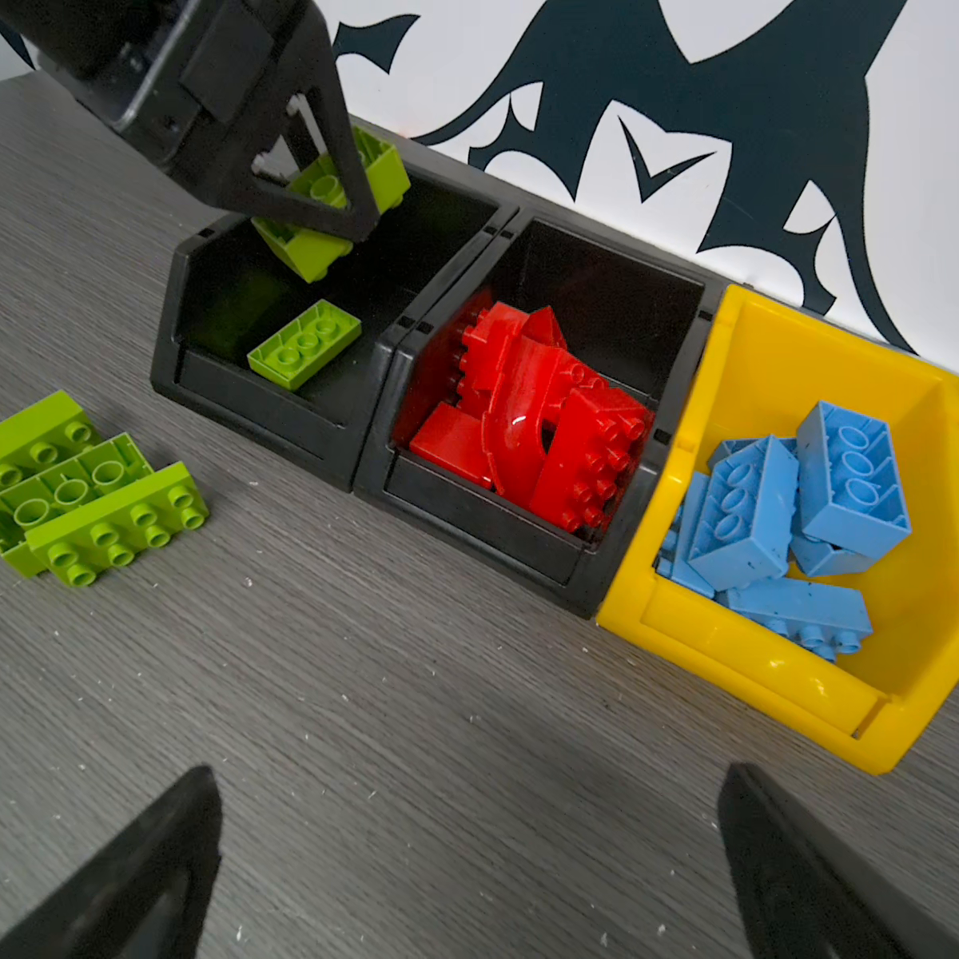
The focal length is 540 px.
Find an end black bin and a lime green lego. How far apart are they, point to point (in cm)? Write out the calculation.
End black bin: at (634, 308), depth ≈ 30.5 cm
Lime green lego: at (123, 524), depth ≈ 23.5 cm
Difference across the image ≈ 26.7 cm
Depth difference = 30.5 − 23.5 = 7.0 cm
Straight-line distance = √(difference across the image² + depth difference²) = √(26.7² + 7.0²) = 27.6 cm
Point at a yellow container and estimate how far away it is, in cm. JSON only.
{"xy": [778, 361], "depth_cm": 28.4}
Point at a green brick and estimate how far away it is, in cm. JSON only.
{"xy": [49, 431], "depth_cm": 24.9}
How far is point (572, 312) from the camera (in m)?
0.33
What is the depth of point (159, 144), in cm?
16.8
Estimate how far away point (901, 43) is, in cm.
34.0
